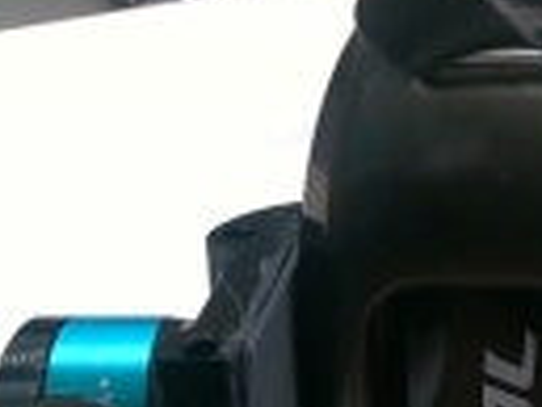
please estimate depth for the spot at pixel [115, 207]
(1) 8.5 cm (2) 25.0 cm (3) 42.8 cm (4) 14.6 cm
2

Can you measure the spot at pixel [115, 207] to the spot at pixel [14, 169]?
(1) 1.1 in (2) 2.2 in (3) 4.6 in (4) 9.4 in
1

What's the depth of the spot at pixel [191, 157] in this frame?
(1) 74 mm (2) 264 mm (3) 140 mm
2

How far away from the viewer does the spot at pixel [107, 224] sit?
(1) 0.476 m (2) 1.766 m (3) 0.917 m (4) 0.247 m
4

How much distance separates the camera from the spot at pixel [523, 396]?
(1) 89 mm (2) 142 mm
1

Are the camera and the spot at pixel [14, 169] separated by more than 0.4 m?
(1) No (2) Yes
1

